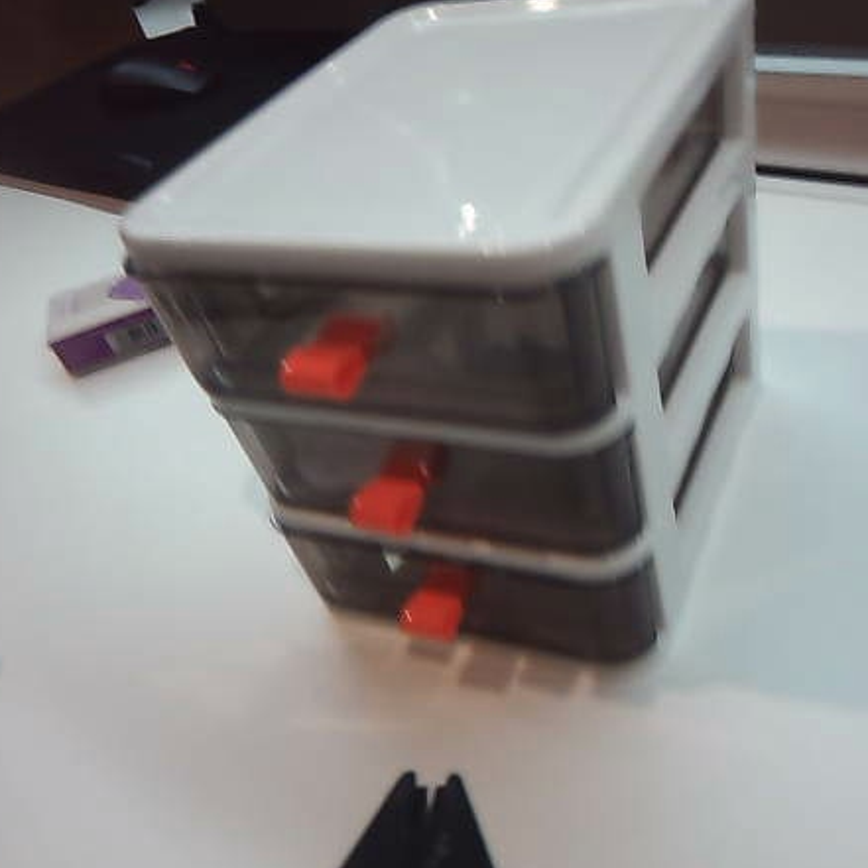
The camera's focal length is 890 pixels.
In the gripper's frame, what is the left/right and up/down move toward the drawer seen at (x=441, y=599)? left: 18 millimetres / down: 102 millimetres
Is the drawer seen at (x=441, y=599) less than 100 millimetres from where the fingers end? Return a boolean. false
